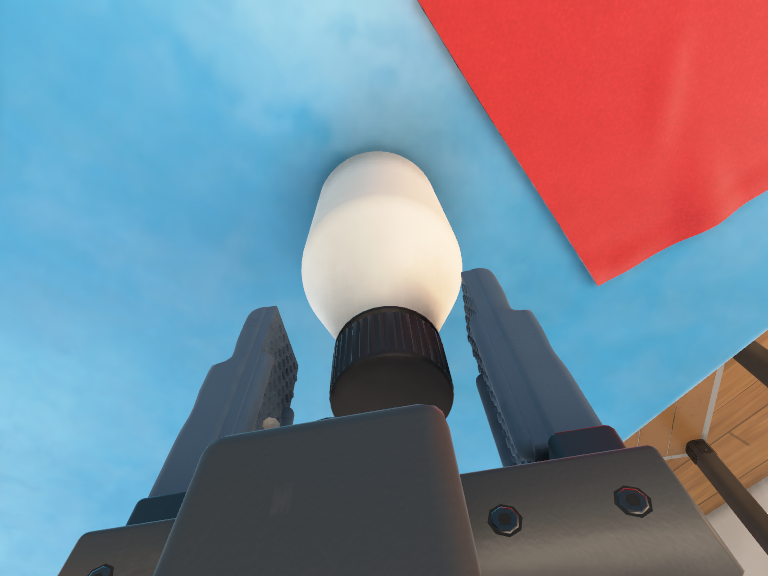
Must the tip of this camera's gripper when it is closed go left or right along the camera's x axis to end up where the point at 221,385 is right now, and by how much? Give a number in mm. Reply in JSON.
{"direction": "left", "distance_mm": 40}

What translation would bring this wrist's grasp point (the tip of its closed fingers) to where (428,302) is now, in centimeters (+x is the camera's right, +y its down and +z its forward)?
(2.0, -0.7, 0.5)

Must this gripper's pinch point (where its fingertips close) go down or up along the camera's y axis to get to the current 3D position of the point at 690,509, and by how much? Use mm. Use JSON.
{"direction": "down", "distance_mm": 18}

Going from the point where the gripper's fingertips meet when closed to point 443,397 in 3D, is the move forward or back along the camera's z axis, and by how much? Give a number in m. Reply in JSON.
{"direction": "back", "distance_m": 0.025}

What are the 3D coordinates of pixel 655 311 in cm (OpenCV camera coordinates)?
(20.9, 1.8, 33.9)

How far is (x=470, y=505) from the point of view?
0.213ft

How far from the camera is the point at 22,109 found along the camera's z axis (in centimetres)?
25.4

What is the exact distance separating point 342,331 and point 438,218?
7.3 centimetres

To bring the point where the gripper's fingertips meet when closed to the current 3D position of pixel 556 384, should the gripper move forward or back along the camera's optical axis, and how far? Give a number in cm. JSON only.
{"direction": "back", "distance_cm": 6.2}

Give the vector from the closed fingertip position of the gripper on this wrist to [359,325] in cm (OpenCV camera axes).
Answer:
(-0.5, 0.0, -1.6)

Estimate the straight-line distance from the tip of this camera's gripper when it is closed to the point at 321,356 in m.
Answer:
0.200

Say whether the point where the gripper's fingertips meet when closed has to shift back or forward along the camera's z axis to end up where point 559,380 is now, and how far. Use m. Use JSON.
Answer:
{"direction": "back", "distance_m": 0.061}

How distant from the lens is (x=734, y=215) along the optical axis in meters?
0.303

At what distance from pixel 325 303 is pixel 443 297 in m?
0.047

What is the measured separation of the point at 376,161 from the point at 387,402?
153mm

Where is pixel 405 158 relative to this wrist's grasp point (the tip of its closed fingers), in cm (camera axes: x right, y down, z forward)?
(1.6, -9.1, 11.1)

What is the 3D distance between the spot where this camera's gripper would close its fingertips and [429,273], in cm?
3.0

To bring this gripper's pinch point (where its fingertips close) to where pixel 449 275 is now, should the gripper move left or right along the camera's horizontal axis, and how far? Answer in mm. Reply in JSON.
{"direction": "right", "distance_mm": 30}

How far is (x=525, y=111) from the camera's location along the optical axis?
26.1cm

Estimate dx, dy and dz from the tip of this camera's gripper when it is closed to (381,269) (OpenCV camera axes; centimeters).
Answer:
(0.2, -1.9, 0.5)
